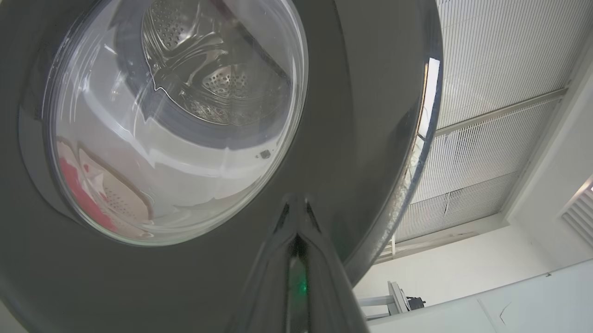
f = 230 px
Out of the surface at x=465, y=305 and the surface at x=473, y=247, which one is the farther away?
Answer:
the surface at x=473, y=247
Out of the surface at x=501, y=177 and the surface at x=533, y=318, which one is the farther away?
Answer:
the surface at x=501, y=177
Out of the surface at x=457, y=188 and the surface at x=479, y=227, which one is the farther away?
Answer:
the surface at x=479, y=227
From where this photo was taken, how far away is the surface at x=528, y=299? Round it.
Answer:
1.1 meters
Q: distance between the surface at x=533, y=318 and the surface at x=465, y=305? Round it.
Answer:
0.3 meters
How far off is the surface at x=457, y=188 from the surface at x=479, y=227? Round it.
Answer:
0.7 meters
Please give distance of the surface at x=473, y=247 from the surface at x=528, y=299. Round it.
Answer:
1.3 meters
